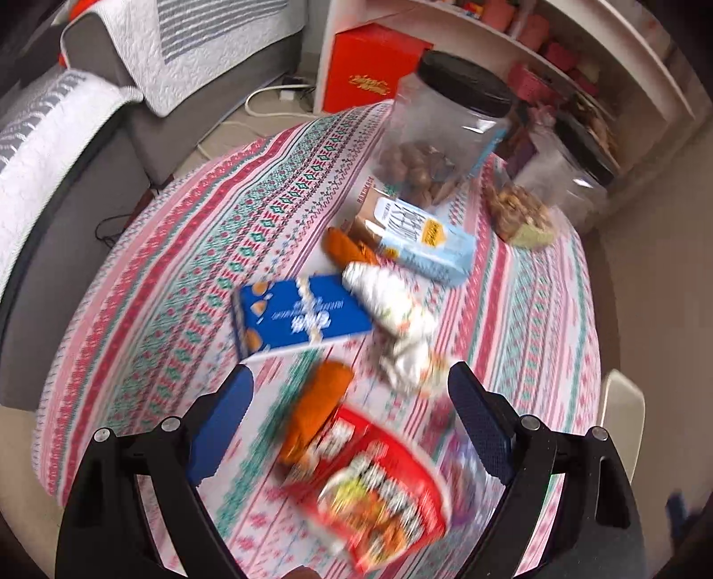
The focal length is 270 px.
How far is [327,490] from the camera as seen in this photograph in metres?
0.136

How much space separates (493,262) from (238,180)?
0.304m

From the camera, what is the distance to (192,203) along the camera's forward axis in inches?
9.61

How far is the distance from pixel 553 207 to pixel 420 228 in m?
0.162

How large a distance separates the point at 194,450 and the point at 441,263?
229 millimetres

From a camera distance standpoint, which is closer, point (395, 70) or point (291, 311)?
point (291, 311)

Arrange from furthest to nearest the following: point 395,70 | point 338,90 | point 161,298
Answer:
point 338,90 → point 395,70 → point 161,298

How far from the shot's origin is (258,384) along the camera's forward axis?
196 millimetres

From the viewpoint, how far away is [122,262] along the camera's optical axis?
0.202 metres

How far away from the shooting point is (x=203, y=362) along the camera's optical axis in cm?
19.3

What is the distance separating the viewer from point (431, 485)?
5.98 inches

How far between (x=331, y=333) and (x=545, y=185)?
0.263 metres

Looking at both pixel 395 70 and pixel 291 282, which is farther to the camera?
pixel 395 70

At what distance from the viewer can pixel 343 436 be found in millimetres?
175

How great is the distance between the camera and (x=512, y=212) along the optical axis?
27.5cm

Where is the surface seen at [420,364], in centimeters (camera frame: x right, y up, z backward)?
(5.1, -5.2, -19.3)

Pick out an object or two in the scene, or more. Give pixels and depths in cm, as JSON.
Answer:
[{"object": "red noodle packet", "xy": [379, 490], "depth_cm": 14.3}]

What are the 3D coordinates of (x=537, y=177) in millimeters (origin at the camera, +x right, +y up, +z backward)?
(199, 125, -223)
